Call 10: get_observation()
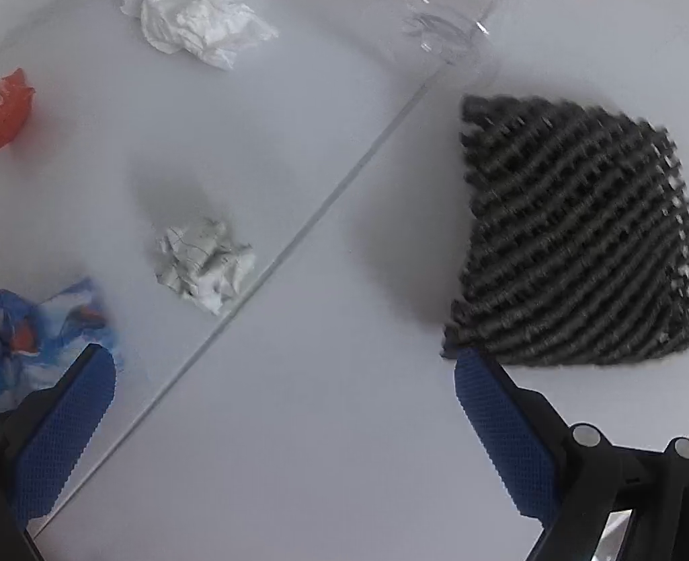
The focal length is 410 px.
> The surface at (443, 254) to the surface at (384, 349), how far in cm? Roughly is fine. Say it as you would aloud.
five centimetres
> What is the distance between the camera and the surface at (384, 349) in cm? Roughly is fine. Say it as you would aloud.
seventeen centimetres
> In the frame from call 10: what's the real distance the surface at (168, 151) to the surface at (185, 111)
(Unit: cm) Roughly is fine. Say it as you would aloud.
two centimetres
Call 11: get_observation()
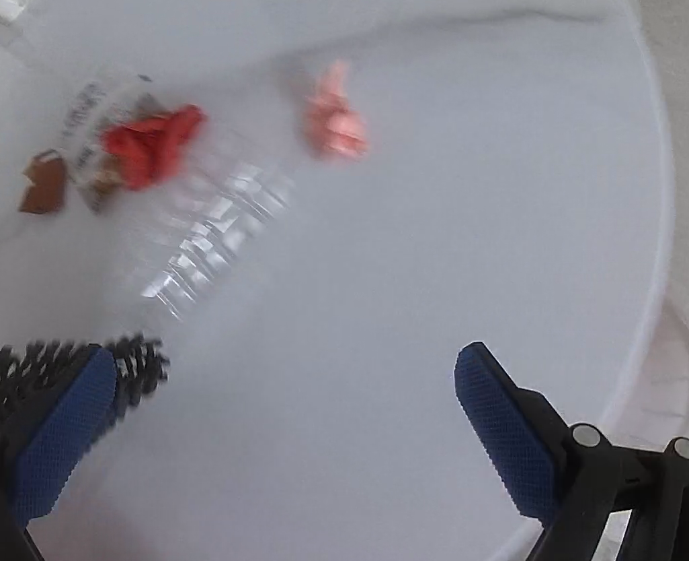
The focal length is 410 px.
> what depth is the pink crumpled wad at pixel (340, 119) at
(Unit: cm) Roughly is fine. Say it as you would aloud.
twenty-three centimetres
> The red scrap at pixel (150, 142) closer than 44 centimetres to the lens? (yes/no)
yes
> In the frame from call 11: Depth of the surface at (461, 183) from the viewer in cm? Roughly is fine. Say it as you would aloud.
twenty-three centimetres
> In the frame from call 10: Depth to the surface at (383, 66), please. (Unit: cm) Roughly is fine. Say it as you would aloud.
eighteen centimetres
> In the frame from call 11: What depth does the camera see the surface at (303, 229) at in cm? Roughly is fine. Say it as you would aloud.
twenty-four centimetres
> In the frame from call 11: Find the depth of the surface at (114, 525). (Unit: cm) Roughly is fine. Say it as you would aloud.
twenty-three centimetres
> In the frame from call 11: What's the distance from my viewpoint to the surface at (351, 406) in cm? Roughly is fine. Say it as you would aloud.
twenty-two centimetres
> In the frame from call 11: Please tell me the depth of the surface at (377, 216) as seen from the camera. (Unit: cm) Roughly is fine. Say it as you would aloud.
twenty-four centimetres
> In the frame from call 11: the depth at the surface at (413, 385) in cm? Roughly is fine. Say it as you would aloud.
twenty-one centimetres
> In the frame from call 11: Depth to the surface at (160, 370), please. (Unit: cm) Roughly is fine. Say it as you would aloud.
twenty-four centimetres
